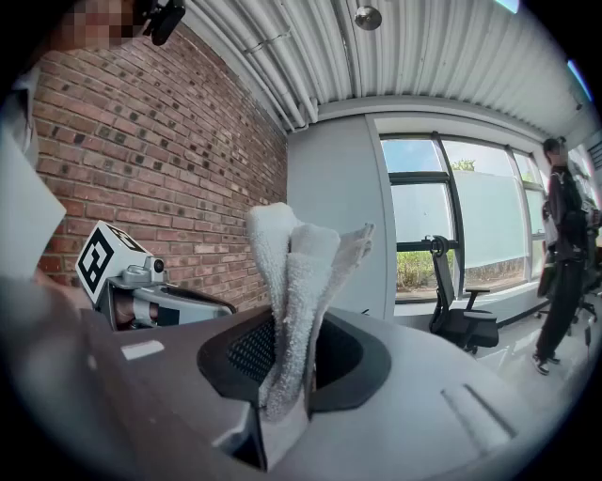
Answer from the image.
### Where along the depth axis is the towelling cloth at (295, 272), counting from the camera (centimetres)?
7.8 centimetres from the camera.

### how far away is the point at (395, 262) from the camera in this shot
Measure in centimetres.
119.5 centimetres, roughly.

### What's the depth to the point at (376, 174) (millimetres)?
Maybe 1319 millimetres.

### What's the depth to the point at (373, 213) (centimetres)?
Estimated at 131.5 centimetres.

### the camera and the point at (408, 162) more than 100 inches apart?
no

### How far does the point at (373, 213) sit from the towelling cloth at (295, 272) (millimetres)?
It's about 1469 millimetres.

